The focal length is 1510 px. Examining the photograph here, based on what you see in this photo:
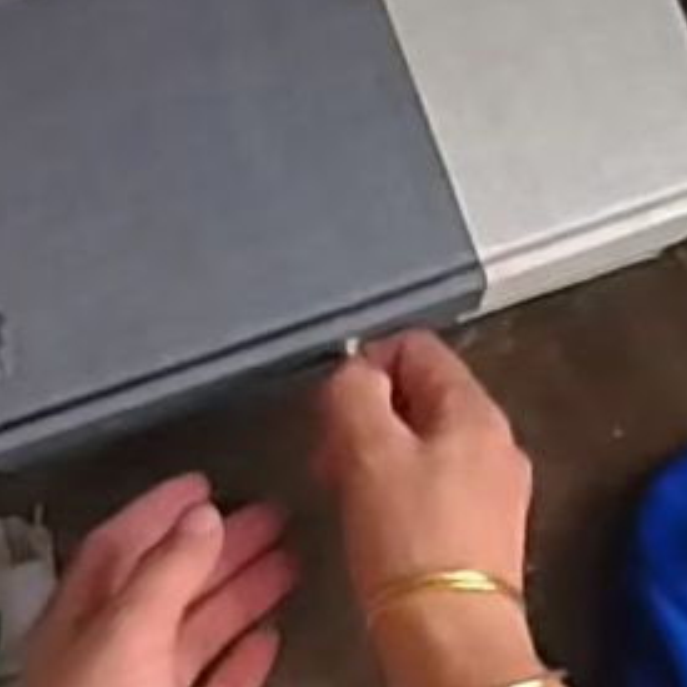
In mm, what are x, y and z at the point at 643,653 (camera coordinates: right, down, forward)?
(101, 104, 518)

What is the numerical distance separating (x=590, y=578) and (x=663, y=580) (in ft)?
0.173

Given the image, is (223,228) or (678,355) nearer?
(223,228)

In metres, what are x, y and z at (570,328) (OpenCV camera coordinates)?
(0.086, -0.006, 0.575)

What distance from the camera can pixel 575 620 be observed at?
56.1cm

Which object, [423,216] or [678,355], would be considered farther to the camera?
[678,355]

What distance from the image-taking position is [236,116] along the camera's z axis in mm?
449

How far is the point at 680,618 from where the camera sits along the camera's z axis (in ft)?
1.674

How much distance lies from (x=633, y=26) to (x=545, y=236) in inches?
2.67

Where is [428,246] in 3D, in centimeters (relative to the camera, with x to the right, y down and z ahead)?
(2.5, -2.9, 44.3)

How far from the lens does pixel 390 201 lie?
0.444 metres

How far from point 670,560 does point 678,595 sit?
0.013 metres

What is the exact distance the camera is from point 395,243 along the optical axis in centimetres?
44.2

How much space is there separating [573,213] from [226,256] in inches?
4.06

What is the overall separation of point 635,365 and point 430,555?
0.597 feet

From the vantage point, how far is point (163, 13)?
1.481 feet

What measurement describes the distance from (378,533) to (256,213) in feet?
0.330

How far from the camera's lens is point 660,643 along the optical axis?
511 mm

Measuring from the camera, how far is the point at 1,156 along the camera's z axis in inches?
17.63

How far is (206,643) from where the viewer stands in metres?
0.466
